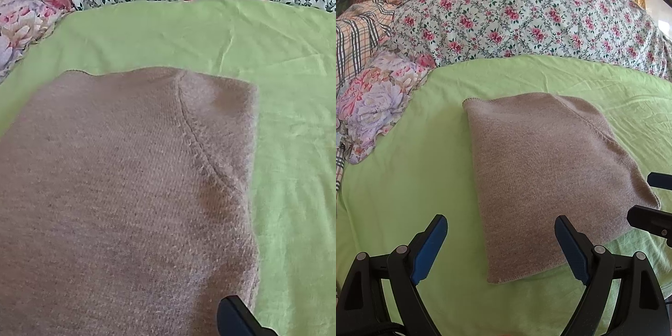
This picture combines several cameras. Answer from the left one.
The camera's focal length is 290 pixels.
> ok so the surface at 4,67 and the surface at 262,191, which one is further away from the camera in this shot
The surface at 4,67 is the more distant one.
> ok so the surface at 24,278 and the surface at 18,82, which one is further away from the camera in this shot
The surface at 18,82 is the more distant one.
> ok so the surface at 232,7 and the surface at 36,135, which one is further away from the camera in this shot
The surface at 232,7 is the more distant one.
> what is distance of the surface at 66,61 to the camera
Roughly 42.5 centimetres.
